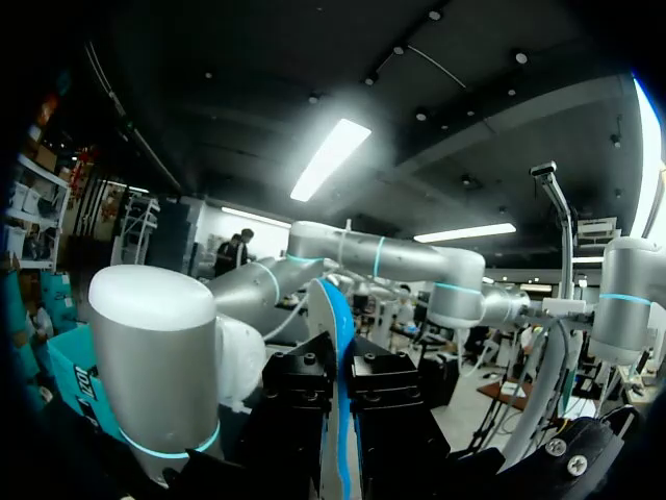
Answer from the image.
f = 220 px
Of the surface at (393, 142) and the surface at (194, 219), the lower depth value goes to the surface at (393, 142).
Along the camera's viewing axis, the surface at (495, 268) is 16.6 feet out.
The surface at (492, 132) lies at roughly 4.7 feet from the camera.
